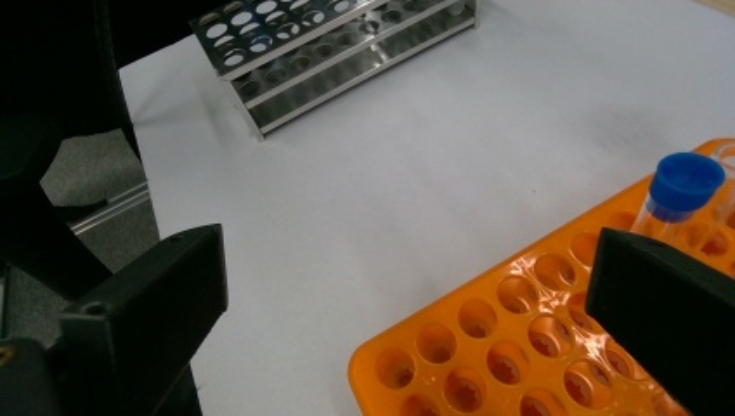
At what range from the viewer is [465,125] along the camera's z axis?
1.005ft

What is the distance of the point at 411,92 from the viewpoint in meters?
0.339

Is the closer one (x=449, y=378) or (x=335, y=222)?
(x=449, y=378)

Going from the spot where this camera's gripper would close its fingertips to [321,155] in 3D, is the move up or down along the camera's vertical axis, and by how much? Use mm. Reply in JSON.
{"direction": "up", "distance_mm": 51}

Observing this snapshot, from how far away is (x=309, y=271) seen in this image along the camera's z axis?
0.861ft

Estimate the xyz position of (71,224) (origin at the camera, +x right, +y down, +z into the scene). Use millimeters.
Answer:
(-973, 55, 1232)

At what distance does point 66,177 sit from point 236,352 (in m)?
1.552

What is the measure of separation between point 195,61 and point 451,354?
41.9 centimetres

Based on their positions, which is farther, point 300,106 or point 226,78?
point 300,106

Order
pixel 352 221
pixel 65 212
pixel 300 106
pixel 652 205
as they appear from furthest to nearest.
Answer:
pixel 65 212
pixel 300 106
pixel 352 221
pixel 652 205

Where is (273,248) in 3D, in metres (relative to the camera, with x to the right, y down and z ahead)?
(-0.070, 0.030, 0.279)

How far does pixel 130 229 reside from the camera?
1.195 meters

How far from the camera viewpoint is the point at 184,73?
0.421 meters

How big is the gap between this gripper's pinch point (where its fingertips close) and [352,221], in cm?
16.7

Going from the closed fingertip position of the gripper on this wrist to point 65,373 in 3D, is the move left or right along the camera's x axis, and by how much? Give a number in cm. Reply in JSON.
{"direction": "left", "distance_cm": 5.2}

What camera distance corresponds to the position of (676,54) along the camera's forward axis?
0.304m

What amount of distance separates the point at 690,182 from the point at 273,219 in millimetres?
249

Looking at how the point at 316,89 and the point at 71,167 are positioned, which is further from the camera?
the point at 71,167

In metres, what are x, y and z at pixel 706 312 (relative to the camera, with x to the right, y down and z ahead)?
(0.057, 0.018, 0.062)

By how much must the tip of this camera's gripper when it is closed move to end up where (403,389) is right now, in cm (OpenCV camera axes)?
(0.7, 7.4, 5.5)

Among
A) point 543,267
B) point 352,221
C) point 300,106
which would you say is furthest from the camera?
point 300,106

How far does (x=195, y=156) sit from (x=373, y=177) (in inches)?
6.80

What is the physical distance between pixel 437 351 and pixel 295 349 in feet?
0.324

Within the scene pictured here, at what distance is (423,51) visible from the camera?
366 mm

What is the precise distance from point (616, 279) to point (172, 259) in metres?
0.092

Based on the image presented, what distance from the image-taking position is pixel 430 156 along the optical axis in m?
0.296

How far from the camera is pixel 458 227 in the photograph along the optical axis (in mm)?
258
